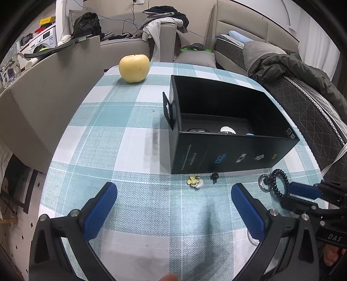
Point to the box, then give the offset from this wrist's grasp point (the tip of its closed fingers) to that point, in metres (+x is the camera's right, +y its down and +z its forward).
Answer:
(234, 151), offset (0.063, -0.030, -0.003)

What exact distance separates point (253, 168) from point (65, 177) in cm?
26.5

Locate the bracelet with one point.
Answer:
(279, 184)

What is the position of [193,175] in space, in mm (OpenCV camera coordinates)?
(25, 34, 159)

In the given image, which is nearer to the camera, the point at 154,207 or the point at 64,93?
the point at 154,207

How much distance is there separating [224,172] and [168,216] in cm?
9.0

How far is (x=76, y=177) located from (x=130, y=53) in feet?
4.186

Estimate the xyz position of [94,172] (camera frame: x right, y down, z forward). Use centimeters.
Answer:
(-10.0, 3.2, 14.5)

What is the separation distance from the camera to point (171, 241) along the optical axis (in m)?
0.110

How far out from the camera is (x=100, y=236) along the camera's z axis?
3.98 inches

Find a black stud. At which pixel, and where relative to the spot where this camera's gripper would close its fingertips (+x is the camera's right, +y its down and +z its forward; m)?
(215, 176), offset (0.050, 0.001, 0.022)

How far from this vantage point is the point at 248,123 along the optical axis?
9.26 inches

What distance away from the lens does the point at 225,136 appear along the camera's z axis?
0.353 ft

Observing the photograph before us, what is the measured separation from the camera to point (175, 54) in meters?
1.396

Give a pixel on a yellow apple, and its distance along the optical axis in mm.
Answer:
[135, 68], 245 mm

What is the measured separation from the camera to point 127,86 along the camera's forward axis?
0.910 feet

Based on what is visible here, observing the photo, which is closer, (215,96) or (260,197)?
(260,197)

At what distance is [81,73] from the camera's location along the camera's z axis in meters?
0.256

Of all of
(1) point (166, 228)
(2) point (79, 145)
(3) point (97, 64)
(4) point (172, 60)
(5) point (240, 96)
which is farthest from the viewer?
(4) point (172, 60)

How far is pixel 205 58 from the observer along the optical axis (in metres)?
1.176

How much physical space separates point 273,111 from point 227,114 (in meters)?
0.089
